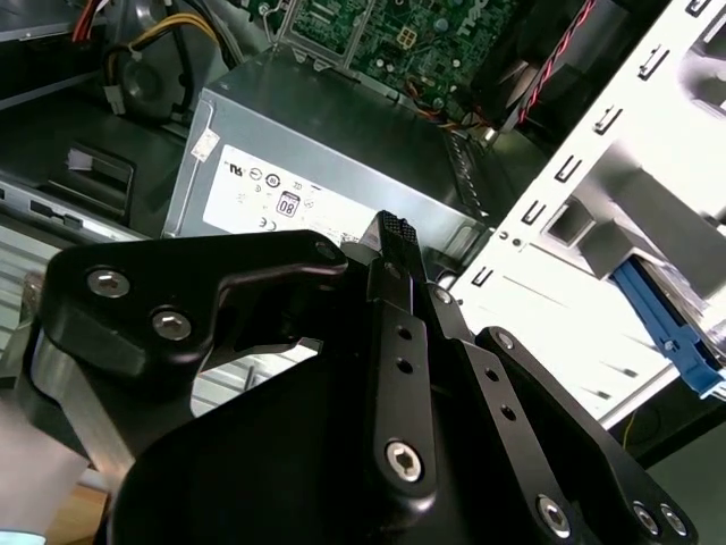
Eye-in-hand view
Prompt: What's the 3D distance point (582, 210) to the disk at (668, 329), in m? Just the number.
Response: 0.103

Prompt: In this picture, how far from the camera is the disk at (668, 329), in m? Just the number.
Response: 0.290

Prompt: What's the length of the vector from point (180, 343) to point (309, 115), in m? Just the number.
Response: 0.169

